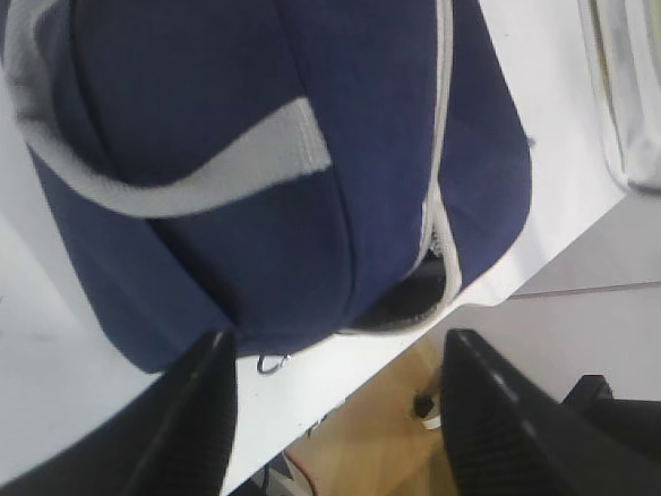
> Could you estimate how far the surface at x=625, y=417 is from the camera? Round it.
59 cm.
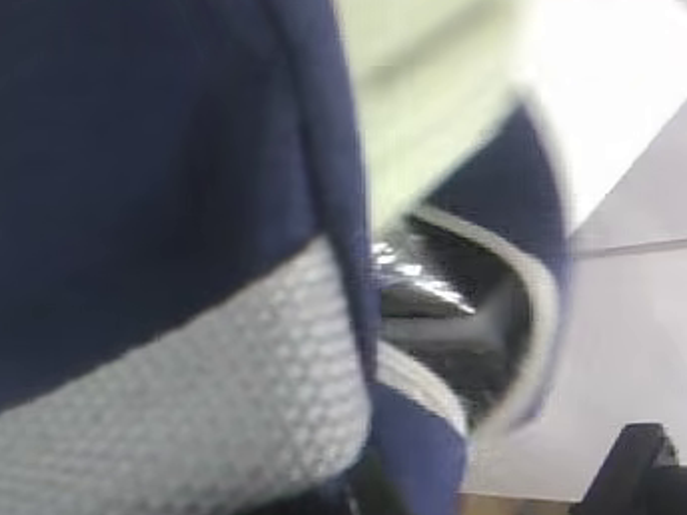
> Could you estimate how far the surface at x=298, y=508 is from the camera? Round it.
10 cm.
